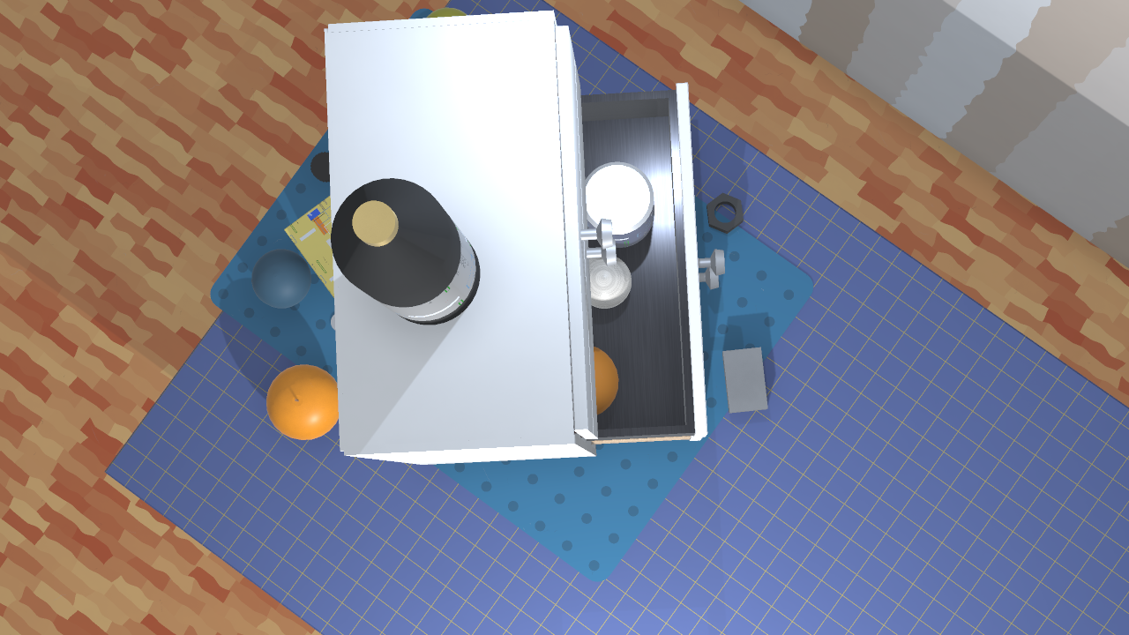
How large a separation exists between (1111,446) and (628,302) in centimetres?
57.0

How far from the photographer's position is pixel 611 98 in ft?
6.277

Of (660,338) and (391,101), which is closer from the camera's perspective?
(391,101)

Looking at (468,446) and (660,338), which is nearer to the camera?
(468,446)

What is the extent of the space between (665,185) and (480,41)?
421 millimetres

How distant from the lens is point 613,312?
1987 mm

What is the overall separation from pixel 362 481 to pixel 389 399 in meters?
0.539

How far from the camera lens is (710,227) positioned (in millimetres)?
2131

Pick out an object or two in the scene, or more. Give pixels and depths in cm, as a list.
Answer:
- block (744,380): 208.6 cm
- ball (281,279): 208.4 cm

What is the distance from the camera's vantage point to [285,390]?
2.063 metres

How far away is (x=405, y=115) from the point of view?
1627 mm

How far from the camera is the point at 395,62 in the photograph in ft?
5.354

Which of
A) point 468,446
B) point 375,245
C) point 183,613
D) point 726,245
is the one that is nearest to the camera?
point 375,245

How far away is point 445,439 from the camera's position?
5.246 ft

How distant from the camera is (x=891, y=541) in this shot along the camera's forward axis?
2.089 meters

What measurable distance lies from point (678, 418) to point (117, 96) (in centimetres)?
137.7

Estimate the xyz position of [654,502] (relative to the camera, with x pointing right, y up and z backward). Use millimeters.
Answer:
(101, -207, -2105)

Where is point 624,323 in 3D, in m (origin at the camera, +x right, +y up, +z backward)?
(0.064, -0.006, -1.985)
